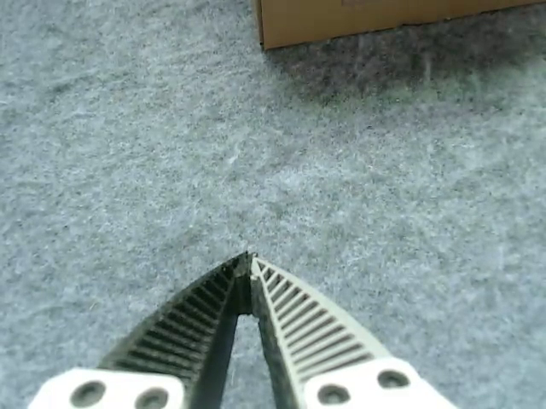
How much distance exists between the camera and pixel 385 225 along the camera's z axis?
0.506 feet

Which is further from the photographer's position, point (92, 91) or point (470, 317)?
point (92, 91)

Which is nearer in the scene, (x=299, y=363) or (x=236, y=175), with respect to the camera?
(x=299, y=363)

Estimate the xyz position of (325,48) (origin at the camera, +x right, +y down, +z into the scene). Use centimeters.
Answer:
(2.4, -7.1, 17.7)

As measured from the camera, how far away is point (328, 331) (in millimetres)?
89

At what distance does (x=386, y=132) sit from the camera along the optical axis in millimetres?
165

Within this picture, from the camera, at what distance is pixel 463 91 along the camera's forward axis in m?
0.168

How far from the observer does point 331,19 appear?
16.4 centimetres

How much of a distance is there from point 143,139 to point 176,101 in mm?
22

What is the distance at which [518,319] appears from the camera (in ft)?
0.469

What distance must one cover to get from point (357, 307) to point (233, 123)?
0.304ft

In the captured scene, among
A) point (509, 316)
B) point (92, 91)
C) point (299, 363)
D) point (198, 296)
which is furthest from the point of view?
point (92, 91)

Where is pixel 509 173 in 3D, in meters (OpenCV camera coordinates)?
(0.097, -0.012, 0.158)

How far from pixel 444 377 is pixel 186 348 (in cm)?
10.2

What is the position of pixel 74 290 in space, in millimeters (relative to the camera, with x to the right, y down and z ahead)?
(-79, 34, 154)

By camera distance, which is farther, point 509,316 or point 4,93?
point 4,93

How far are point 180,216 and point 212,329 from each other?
7.5 cm

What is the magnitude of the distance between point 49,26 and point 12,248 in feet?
0.358

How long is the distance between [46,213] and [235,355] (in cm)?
9.9

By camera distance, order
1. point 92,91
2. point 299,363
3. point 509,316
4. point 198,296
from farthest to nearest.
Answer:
1. point 92,91
2. point 509,316
3. point 198,296
4. point 299,363

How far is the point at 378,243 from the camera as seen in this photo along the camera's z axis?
0.501ft

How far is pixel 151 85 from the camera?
0.579ft

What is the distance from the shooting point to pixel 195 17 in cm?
18.5
